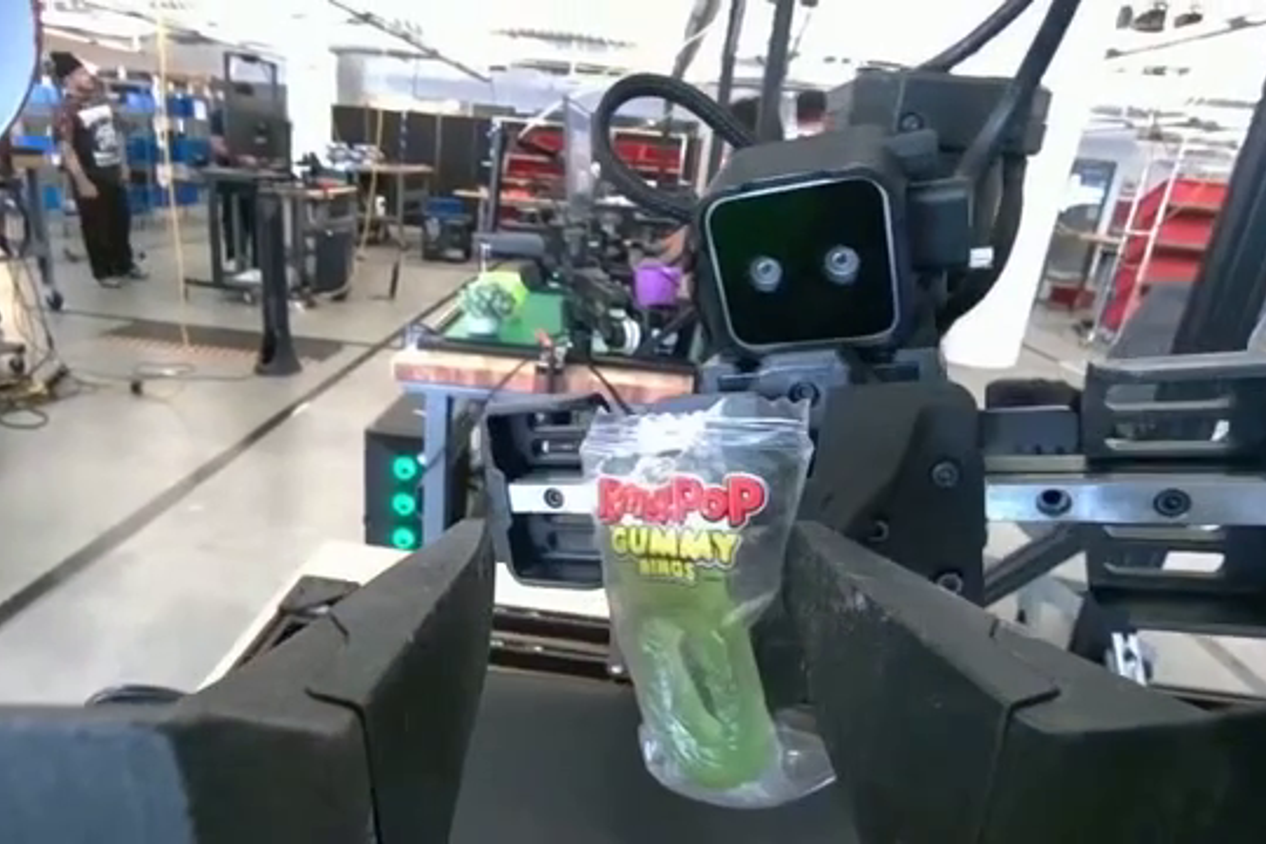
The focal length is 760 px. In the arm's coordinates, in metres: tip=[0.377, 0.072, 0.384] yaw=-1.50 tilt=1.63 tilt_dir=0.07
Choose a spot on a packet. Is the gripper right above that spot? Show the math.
Packet: pixel (690, 596)
Spot straight below the gripper: (647, 560)
Error right in the image ≈ 0.007 m
Error up in the image ≈ 0.000 m
Image right, in the arm's axes = (cos(yaw), sin(yaw)) = (cos(-1.50), sin(-1.50)) = (0.071, -0.997)
Image up, in the arm's axes = (-sin(yaw), cos(yaw)) = (0.997, 0.071)
Move = error right · image right + error up · image up = 0.007 · (0.071, -0.997) + 0.000 · (0.997, 0.071) = (0.000, -0.007) m
Goal = tip + move = (0.377, 0.072) + (0.000, -0.007) = (0.377, 0.065) m
Distance to move = √(0.000² + (-0.007)²) = 0.007 m
Lined up (within 0.02 m)? 0.007 < 0.02, so yes
